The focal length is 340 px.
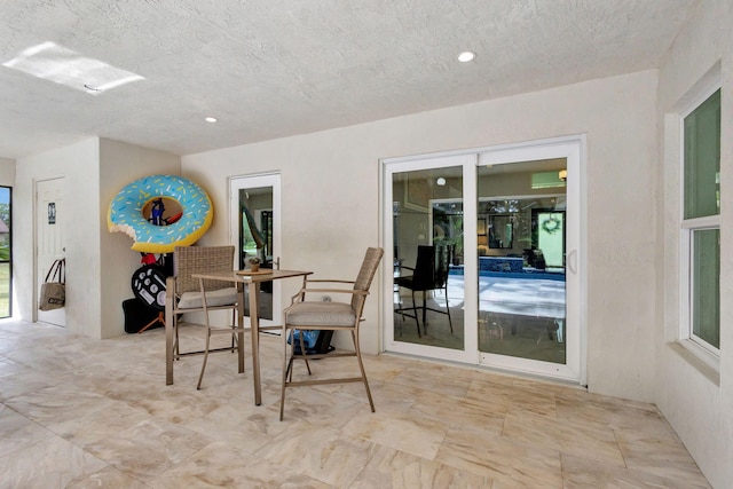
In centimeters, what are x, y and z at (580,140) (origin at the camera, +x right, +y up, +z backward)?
(171, 83, -274)

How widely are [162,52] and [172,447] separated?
244 centimetres

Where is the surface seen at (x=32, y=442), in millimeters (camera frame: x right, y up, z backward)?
(-1958, -1162, -2012)

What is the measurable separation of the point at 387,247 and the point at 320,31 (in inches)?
82.0

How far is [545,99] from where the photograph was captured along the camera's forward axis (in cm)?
279

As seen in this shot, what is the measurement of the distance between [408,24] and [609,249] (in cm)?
215

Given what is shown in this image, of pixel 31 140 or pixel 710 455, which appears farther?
pixel 31 140

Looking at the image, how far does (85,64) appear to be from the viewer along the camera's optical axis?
2391 mm

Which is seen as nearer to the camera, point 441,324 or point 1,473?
point 1,473

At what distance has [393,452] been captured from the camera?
75.4 inches

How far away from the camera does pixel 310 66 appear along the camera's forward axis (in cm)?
245

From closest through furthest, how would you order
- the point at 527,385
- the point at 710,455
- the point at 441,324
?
the point at 710,455 → the point at 527,385 → the point at 441,324

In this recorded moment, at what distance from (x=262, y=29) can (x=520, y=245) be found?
256 cm

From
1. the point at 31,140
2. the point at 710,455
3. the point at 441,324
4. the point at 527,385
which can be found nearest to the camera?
the point at 710,455

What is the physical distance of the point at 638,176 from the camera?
98.8 inches

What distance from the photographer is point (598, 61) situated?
2.35m

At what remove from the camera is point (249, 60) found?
2.34 m

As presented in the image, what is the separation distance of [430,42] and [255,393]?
2635mm

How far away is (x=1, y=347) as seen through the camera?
3812 millimetres

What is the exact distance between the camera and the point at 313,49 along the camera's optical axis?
222 cm

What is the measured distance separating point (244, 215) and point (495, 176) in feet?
10.4

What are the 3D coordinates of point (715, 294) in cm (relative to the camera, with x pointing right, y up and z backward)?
(192, -28, -189)
